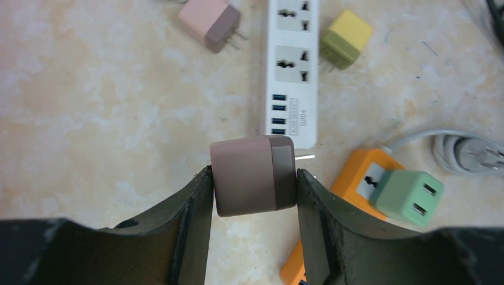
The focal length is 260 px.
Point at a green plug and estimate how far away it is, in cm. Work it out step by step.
Location: (408, 192)
Edge pixels: (394, 219), (419, 172)
Size in the image = sqrt((419 - 394)^2 + (219 - 172)^2) = 53 px
Actual size ≈ 4.3 cm
Distance from the camera = focal length * actual size / size in the image = 260 * 4.3 / 53 = 21.1 cm
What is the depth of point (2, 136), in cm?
22.6
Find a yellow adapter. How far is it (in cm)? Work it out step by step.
Location: (347, 35)
Edge pixels: (328, 27), (361, 52)
Size in the image = sqrt((361 - 328)^2 + (52 - 27)^2) = 41 px
Actual size ≈ 4.0 cm
Distance from the camera = focal length * actual size / size in the image = 260 * 4.0 / 41 = 25.4 cm
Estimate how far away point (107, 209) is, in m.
0.234
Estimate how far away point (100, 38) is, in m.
0.244
